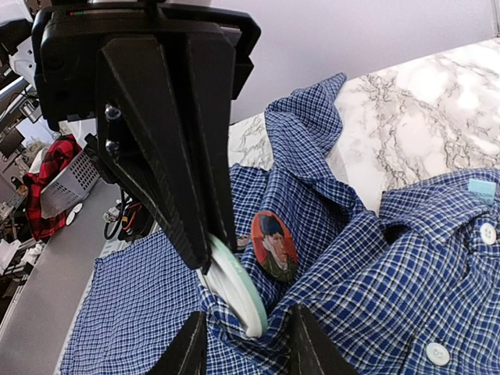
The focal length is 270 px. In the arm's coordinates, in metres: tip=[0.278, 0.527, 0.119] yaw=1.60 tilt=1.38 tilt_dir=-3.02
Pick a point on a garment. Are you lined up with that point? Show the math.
Garment: at (403, 280)
Spot straight below the gripper: (246, 321)
Offset right in the image: about 0.063 m
Offset up in the image: about 0.009 m
Image right, in the arm's axes = (cos(yaw), sin(yaw)) = (cos(1.60), sin(1.60)) = (-0.029, 1.000)
Image up, in the arm's axes = (-sin(yaw), cos(yaw)) = (-1.000, -0.029)
Move = offset right * image right + offset up * image up = 0.063 * (-0.029, 1.000) + 0.009 * (-1.000, -0.029) = (-0.011, 0.063) m
New position = tip + move = (0.278, 0.527) + (-0.011, 0.063) = (0.267, 0.590) m
Distance to move = sqrt((-0.011)^2 + 0.063^2) = 0.064 m
Lined up (within 0.02 m)? 0.064 >= 0.02, so no
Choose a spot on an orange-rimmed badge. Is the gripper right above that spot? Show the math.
Orange-rimmed badge: at (275, 250)
Spot straight below the gripper: (246, 321)
Offset right in the image: about 0.005 m
Offset up in the image: about 0.054 m
Image right, in the arm's axes = (cos(yaw), sin(yaw)) = (cos(1.60), sin(1.60)) = (-0.029, 1.000)
Image up, in the arm's axes = (-sin(yaw), cos(yaw)) = (-1.000, -0.029)
Move = offset right * image right + offset up * image up = 0.005 * (-0.029, 1.000) + 0.054 * (-1.000, -0.029) = (-0.054, 0.003) m
New position = tip + move = (0.278, 0.527) + (-0.054, 0.003) = (0.224, 0.530) m
Distance to move = sqrt((-0.054)^2 + 0.003^2) = 0.054 m
Lined up (within 0.02 m)? 0.054 >= 0.02, so no
